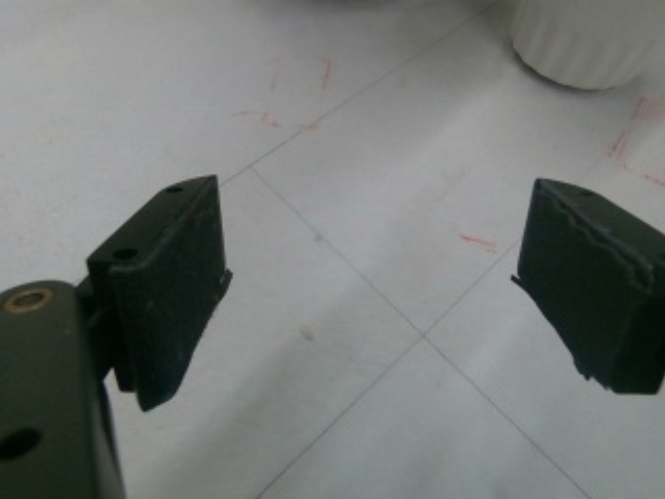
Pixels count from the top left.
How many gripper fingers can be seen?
Two gripper fingers can be seen.
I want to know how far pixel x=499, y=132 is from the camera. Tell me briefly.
From the viewpoint of this photo, pixel x=499, y=132 is 188 millimetres away.
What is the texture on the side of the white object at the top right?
Its side has vertical ridges.
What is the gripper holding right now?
The gripper is open and isn't holding anything.
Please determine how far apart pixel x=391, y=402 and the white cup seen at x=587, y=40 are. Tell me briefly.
distance from pixel x=391, y=402 to the white cup seen at x=587, y=40 is roughly 156 millimetres
